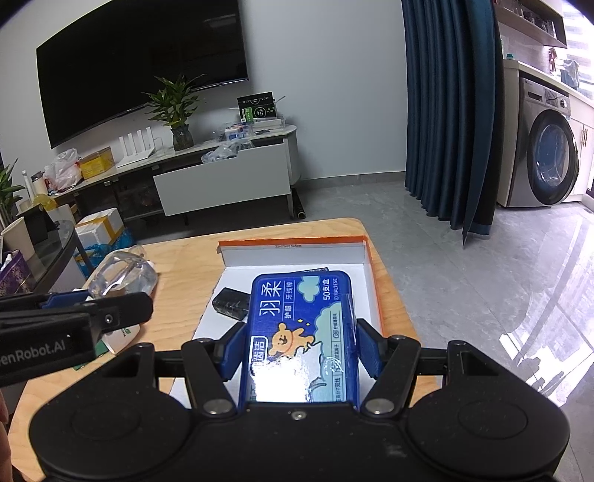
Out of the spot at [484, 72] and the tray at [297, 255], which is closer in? The tray at [297, 255]
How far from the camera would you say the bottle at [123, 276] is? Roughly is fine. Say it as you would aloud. Fifteen centimetres
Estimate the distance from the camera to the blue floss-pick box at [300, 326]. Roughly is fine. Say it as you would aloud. Thirteen centimetres
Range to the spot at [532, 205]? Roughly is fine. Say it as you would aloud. One hundred twenty-eight centimetres
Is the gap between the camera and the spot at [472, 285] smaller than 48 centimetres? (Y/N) N
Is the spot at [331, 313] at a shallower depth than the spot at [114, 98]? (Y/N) Y
